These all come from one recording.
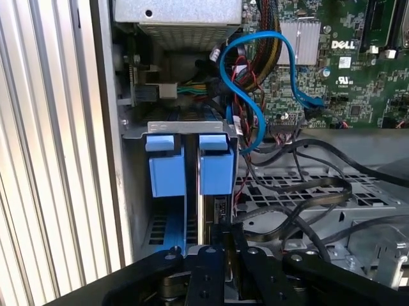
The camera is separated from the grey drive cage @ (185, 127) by 0.15 metres.
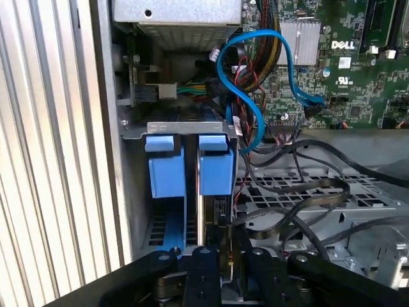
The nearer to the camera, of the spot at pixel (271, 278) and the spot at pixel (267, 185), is the spot at pixel (271, 278).
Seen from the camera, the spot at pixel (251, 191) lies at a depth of 0.28 metres.
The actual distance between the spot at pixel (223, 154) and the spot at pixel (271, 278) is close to 0.09 metres.
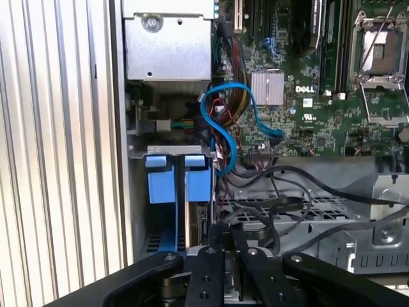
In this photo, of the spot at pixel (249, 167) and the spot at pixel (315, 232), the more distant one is the spot at pixel (249, 167).
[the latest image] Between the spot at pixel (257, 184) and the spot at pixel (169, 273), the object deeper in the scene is the spot at pixel (257, 184).
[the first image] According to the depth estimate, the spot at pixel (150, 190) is 0.25 metres from the camera.
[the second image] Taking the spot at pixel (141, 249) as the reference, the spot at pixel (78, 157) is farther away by 0.09 metres.
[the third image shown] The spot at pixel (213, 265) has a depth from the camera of 0.09 metres.
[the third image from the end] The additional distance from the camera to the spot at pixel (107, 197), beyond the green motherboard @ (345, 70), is 0.04 metres.
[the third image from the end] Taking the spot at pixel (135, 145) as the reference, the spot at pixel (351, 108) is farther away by 0.14 metres.
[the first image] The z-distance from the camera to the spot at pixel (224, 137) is 0.15 metres.
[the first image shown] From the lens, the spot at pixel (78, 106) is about 0.29 metres away.
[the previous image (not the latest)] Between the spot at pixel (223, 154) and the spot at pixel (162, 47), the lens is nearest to the spot at pixel (223, 154).
